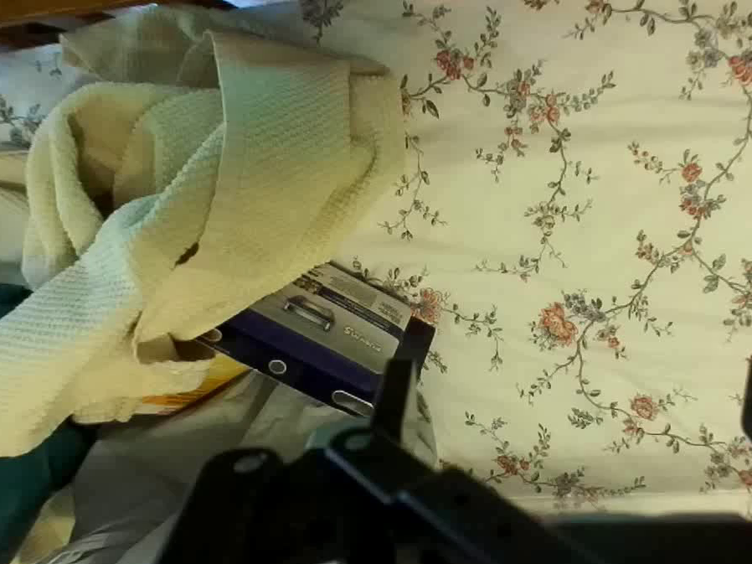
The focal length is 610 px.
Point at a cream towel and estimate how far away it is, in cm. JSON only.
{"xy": [234, 173], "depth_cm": 37.2}
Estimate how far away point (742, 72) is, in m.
0.46
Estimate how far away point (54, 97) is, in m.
0.51
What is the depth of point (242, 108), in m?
0.38
